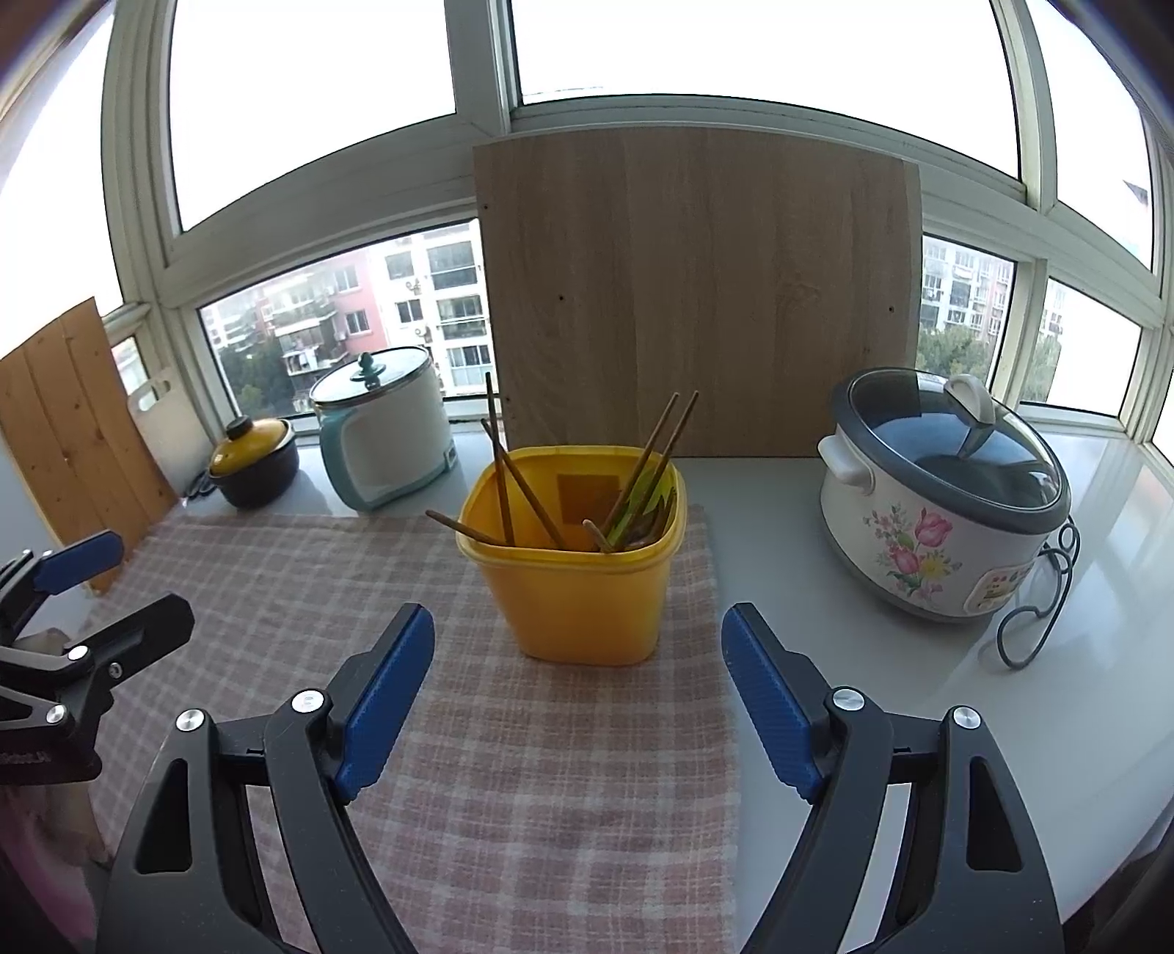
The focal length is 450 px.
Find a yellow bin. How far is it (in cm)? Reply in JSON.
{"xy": [577, 604], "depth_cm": 28.2}
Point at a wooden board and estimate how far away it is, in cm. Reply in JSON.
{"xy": [739, 266], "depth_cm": 44.6}
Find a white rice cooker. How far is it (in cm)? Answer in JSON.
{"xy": [385, 435], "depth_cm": 49.9}
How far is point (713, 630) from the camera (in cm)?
35.5
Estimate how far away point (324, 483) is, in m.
0.61
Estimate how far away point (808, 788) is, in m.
0.06
